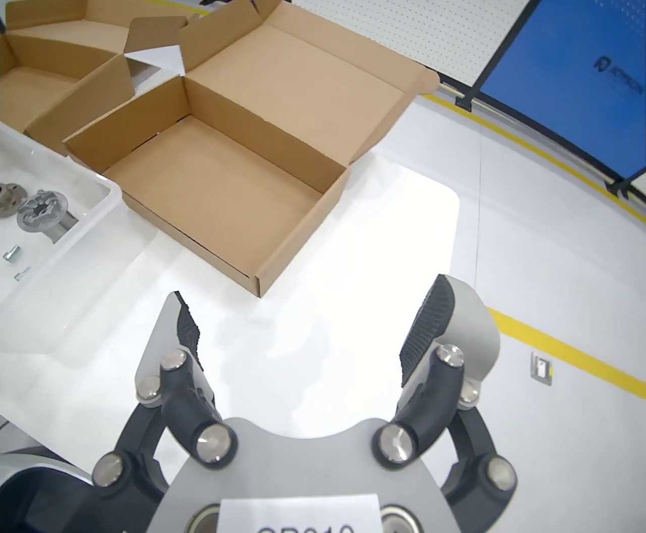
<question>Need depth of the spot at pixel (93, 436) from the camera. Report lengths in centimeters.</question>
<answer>22.1 cm</answer>
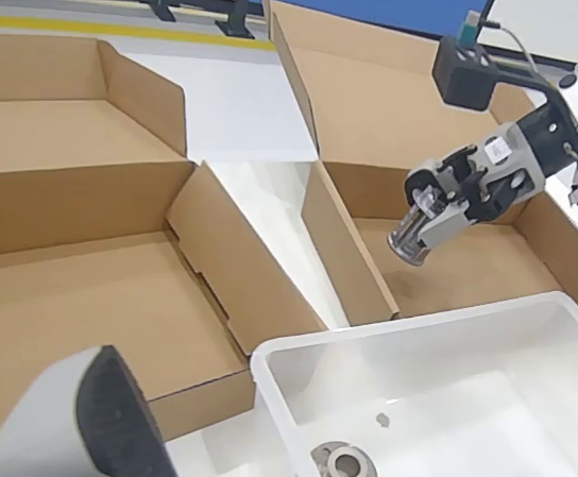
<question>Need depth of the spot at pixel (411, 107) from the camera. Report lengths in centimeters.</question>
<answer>66.2 cm</answer>
